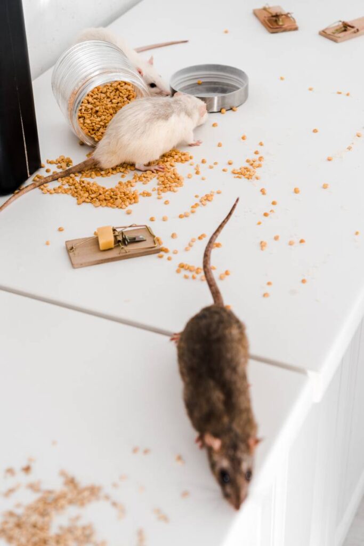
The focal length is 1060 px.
Input: How far is it from the brown rat @ x=220, y=388 over to the glass jar @ x=89, y=77 in m? Leave out the unit.
Output: 0.49
Input: What's the depth of the glass jar in this frame in m? Leave out the unit.
Output: 1.24
Input: What's the z-distance of the metal jar lid from the camera in m? Leave out the unit.
Output: 1.42
Input: I'd like the distance from the camera to the second white rat @ x=151, y=130. Answer in m. Leave out the unit.
Output: 1.21
Input: Is the brown rat @ x=220, y=388 more distant from the camera than 0.49 m?
Output: yes
